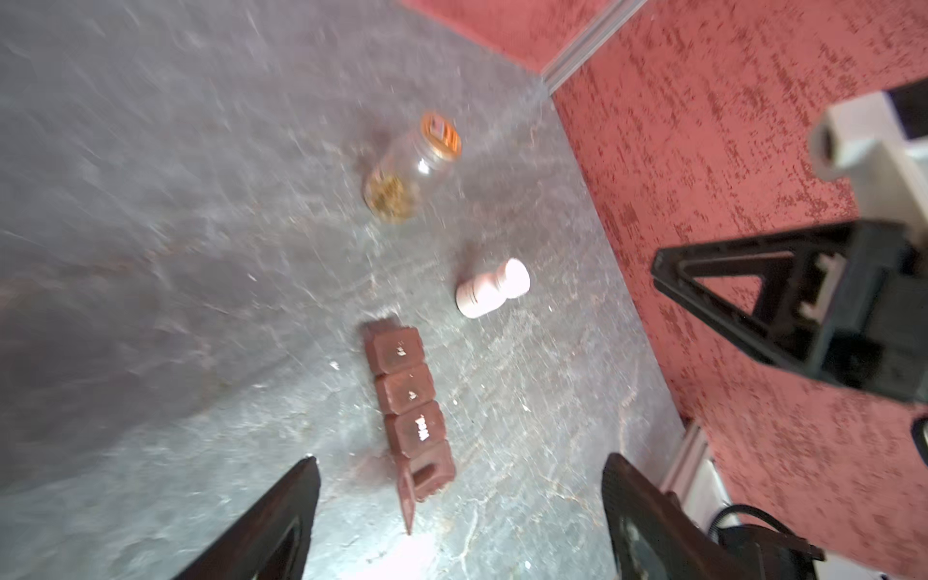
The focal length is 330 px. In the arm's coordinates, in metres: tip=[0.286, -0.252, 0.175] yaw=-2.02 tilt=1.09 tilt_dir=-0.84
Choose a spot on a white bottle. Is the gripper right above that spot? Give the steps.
White bottle: pixel (485, 293)
Going straight down, the gripper lands at: (304, 478)
Error right in the image ≈ 0.120 m
Error up in the image ≈ 0.143 m
Image right, in the arm's axes = (cos(yaw), sin(yaw)) = (cos(-2.02), sin(-2.02)) = (-0.434, -0.901)
Image up, in the arm's axes = (-sin(yaw), cos(yaw)) = (0.901, -0.434)
Move = error right * image right + error up * image up = 0.120 * (-0.434, -0.901) + 0.143 * (0.901, -0.434) = (0.077, -0.170) m
Target = tip + move = (0.286, -0.252) + (0.077, -0.170) = (0.363, -0.422) m
Distance to move = sqrt(0.077^2 + (-0.170)^2) = 0.187 m
Lined up (within 0.02 m)? 0.187 >= 0.02, so no
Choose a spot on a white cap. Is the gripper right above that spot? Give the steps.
White cap: pixel (514, 282)
Going straight down, the gripper lands at: (304, 478)
Error right in the image ≈ 0.127 m
Error up in the image ≈ 0.142 m
Image right, in the arm's axes = (cos(yaw), sin(yaw)) = (cos(-2.02), sin(-2.02)) = (-0.434, -0.901)
Image up, in the arm's axes = (-sin(yaw), cos(yaw)) = (0.901, -0.434)
Move = error right * image right + error up * image up = 0.127 * (-0.434, -0.901) + 0.142 * (0.901, -0.434) = (0.073, -0.176) m
Target = tip + move = (0.286, -0.252) + (0.073, -0.176) = (0.359, -0.428) m
Distance to move = sqrt(0.073^2 + (-0.176)^2) = 0.191 m
Lined up (within 0.02 m)? 0.191 >= 0.02, so no
